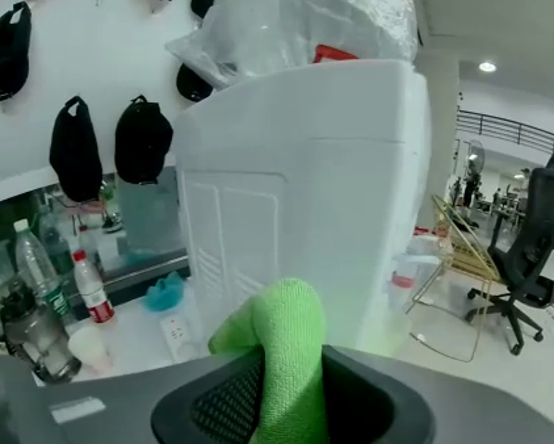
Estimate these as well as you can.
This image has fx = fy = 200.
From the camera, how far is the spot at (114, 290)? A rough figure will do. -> 490 millimeters
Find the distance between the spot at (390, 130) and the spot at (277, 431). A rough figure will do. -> 156 millimeters
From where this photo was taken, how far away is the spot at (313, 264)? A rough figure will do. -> 130 millimeters
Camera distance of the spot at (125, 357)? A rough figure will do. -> 327 millimeters
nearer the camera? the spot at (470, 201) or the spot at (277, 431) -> The spot at (277, 431)
